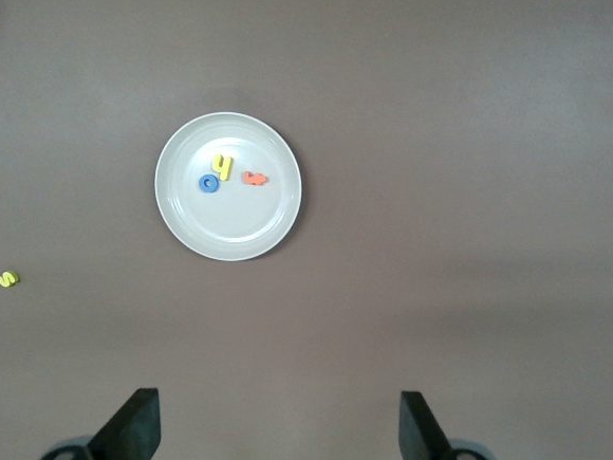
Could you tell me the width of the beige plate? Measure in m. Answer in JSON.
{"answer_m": 0.201}
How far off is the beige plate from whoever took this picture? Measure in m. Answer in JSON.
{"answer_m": 0.582}
